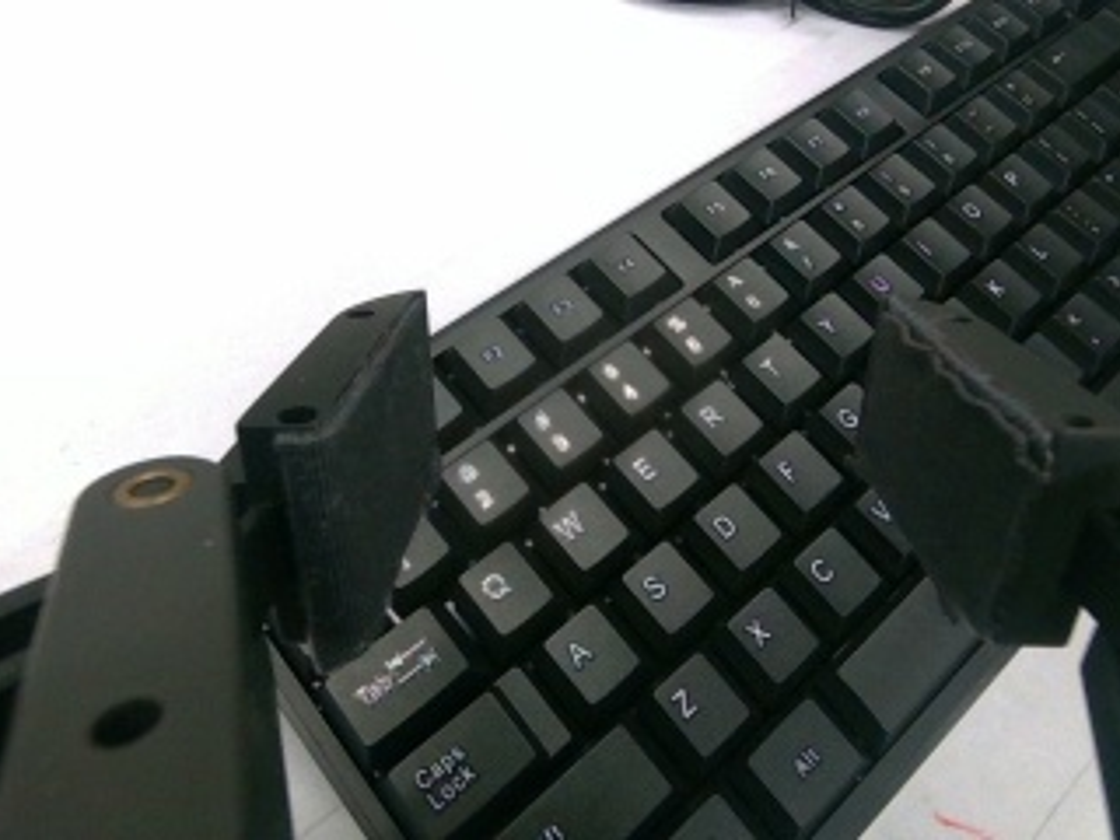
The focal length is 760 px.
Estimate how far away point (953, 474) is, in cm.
8.8
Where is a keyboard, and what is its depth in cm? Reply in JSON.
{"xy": [673, 663], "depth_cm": 14.1}
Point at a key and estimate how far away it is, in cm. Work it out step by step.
Location: (400, 687)
Edges: (343, 731), (457, 644)
Apparent size = sqrt((457 - 343)^2 + (731 - 644)^2) = 143 px
Physical size: about 2.3 cm
Distance from the camera = focal length * physical size / apparent size = 760 * 2.3 / 143 = 12.2 cm
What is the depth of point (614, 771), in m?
0.129
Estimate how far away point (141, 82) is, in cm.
21.4
